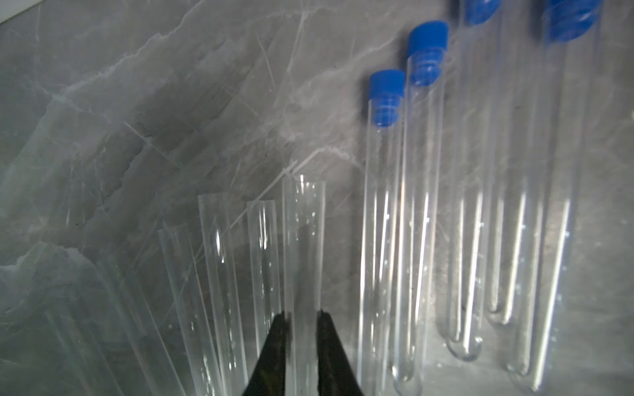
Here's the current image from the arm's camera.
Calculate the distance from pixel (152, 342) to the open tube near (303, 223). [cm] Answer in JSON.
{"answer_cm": 13.2}
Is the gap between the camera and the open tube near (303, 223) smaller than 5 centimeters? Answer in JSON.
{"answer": false}
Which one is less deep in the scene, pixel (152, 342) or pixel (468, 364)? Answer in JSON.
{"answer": "pixel (468, 364)"}
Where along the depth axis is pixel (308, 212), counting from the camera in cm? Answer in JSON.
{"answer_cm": 12.0}
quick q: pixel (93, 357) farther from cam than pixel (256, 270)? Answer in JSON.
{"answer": true}
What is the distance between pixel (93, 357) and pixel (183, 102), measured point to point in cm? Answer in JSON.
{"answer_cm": 18.5}
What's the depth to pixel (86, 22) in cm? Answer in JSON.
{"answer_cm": 14.8}
